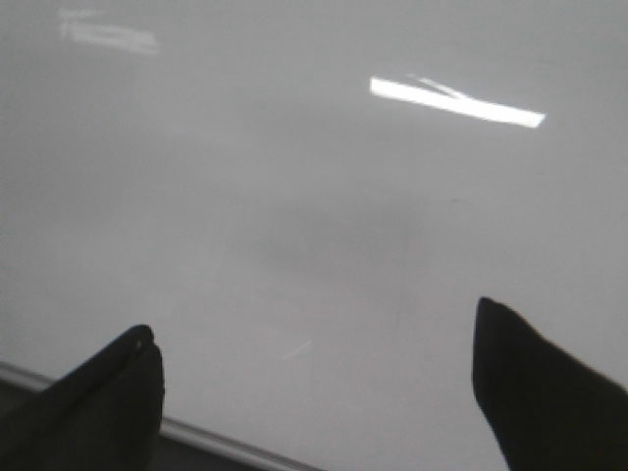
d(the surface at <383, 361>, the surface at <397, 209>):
11.6 centimetres.
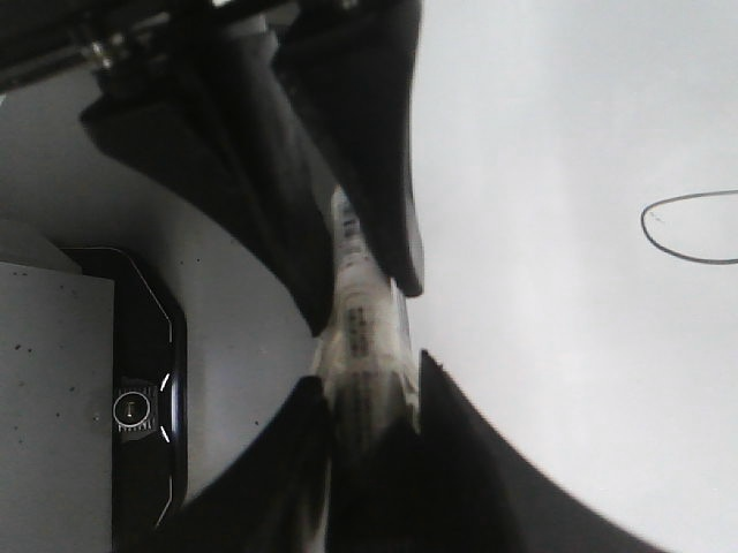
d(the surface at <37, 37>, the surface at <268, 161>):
4.5 centimetres.
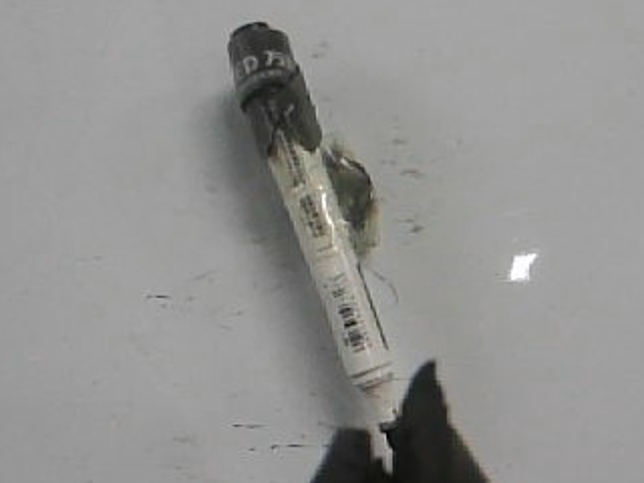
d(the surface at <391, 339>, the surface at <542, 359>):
4.9 centimetres.
